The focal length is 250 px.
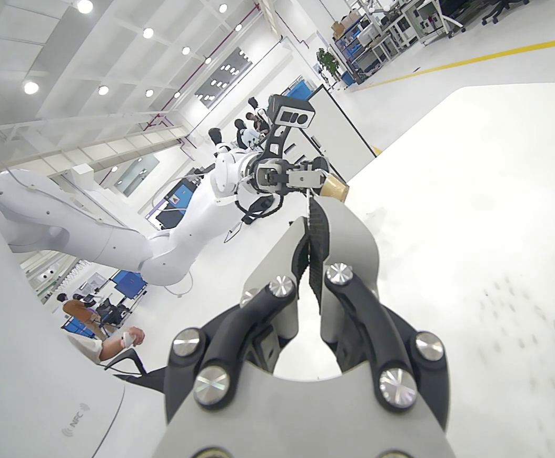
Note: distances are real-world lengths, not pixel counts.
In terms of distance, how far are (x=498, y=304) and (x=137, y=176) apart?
21.497 feet

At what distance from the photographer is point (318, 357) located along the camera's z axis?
31.9cm

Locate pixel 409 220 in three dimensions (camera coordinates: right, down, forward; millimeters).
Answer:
(199, -13, 362)

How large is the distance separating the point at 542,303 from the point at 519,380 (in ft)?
0.203

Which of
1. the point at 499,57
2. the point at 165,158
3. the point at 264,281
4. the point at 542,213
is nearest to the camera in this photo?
the point at 264,281

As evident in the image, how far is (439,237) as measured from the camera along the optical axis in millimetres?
295

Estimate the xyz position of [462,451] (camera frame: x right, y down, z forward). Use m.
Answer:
(0.122, 0.149, 0.153)

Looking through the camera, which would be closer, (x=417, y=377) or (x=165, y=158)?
(x=417, y=377)

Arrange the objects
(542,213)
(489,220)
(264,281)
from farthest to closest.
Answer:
(489,220) → (542,213) → (264,281)

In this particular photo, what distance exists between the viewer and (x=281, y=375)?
34.6 centimetres

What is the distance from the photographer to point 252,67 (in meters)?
5.612

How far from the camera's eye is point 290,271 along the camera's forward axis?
9.7 centimetres

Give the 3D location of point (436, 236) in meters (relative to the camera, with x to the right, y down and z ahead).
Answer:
(0.199, 0.009, 0.300)

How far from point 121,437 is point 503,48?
3389mm

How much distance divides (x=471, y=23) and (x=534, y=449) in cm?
505.1

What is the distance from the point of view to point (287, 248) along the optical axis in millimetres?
110

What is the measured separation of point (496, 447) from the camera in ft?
0.461

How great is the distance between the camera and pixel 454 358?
0.196 m

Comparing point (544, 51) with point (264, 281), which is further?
point (544, 51)

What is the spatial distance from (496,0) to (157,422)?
4740mm

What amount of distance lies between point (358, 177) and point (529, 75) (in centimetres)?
193.1

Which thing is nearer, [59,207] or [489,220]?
[489,220]

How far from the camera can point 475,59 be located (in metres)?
2.254
